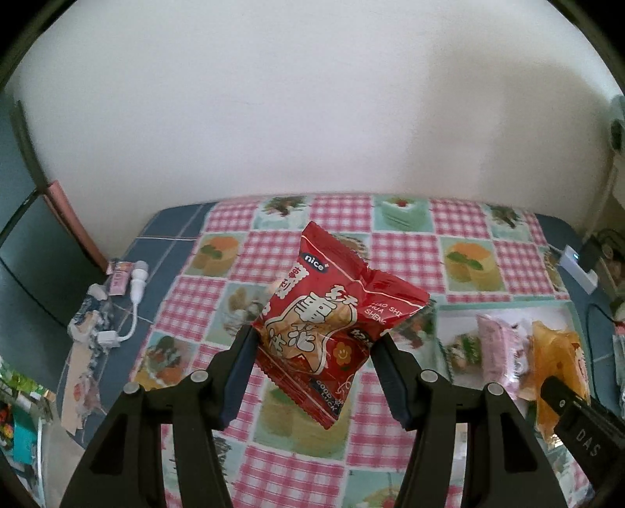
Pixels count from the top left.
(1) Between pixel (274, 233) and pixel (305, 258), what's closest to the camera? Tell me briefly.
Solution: Pixel (305, 258) is in front.
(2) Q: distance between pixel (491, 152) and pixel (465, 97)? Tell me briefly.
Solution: 13.1 centimeters
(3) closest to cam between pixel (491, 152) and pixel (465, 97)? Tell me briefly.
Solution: Pretty sure it's pixel (465, 97).
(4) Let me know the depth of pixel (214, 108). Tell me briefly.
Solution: About 41.9 centimeters from the camera.
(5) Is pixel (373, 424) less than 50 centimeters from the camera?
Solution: yes
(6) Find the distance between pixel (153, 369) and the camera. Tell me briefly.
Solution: Maybe 31.7 centimeters.
